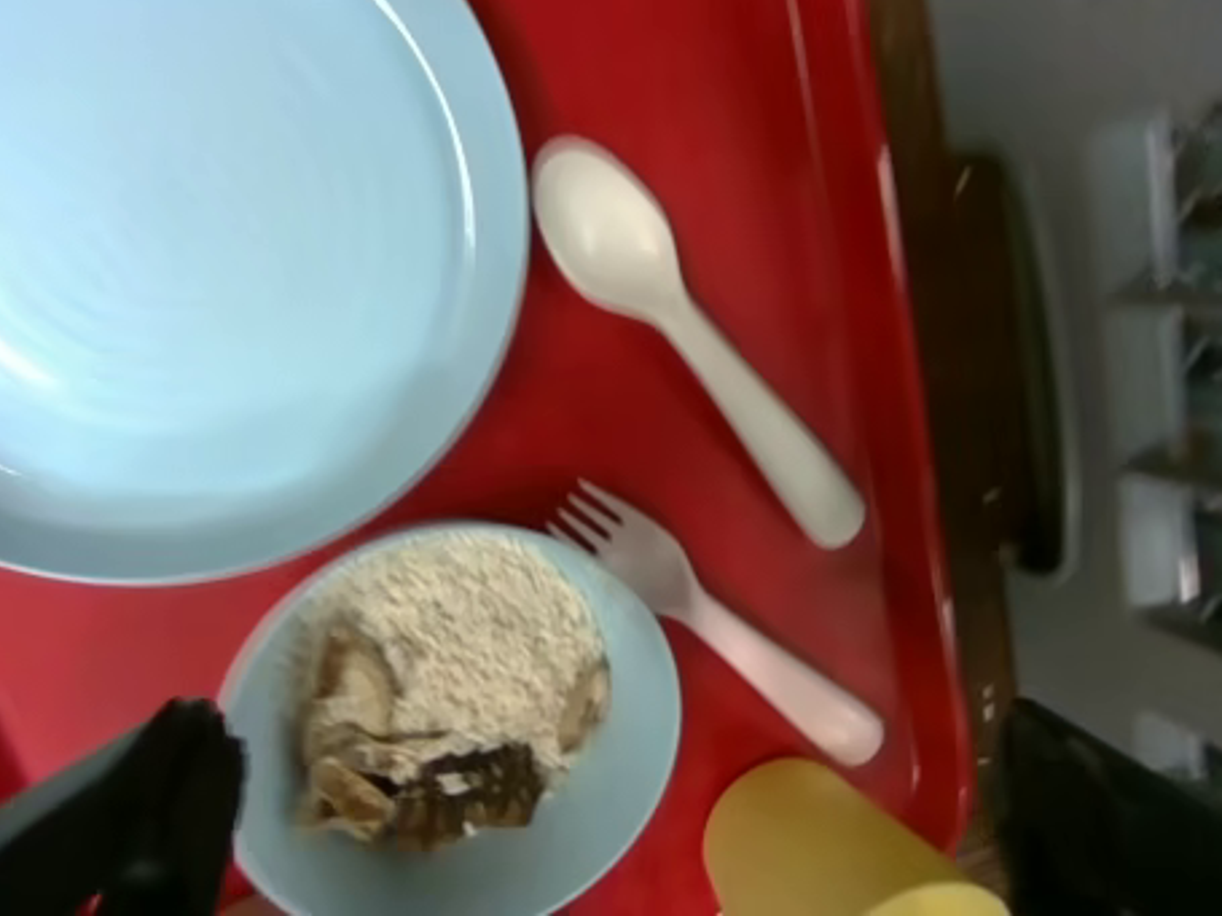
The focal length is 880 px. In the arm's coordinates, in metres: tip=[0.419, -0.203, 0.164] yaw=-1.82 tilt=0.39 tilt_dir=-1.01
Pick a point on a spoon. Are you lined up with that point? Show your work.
Spoon: at (597, 208)
Going straight down, the gripper lands at: (452, 451)
Gap right in the image ≈ 0.041 m
Gap up in the image ≈ 0.070 m
Image right, in the arm's axes = (cos(yaw), sin(yaw)) = (cos(-1.82), sin(-1.82)) = (-0.247, -0.969)
Image up, in the arm's axes = (-sin(yaw), cos(yaw)) = (0.969, -0.247)
Move = gap right × image right + gap up × image up = 0.041 × (-0.247, -0.969) + 0.070 × (0.969, -0.247) = (0.058, -0.057) m
Target = tip + move = (0.419, -0.203) + (0.058, -0.057) = (0.477, -0.260) m
Distance to move = √(0.058² + (-0.057)²) = 0.081 m
Lined up (within 0.02 m)? 0.081 ≥ 0.02, so no
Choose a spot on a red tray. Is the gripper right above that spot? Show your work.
Red tray: at (680, 55)
Going straight down, the gripper lands at: (452, 451)
Gap right in the image ≈ 0.070 m
Gap up in the image ≈ 0.116 m
Image right, in the arm's axes = (cos(yaw), sin(yaw)) = (cos(-1.82), sin(-1.82)) = (-0.247, -0.969)
Image up, in the arm's axes = (-sin(yaw), cos(yaw)) = (0.969, -0.247)
Move = gap right × image right + gap up × image up = 0.070 × (-0.247, -0.969) + 0.116 × (0.969, -0.247) = (0.095, -0.096) m
Target = tip + move = (0.419, -0.203) + (0.095, -0.096) = (0.514, -0.299) m
Distance to move = √(0.095² + (-0.096)²) = 0.135 m
Lined up (within 0.02 m)? 0.135 ≥ 0.02, so no
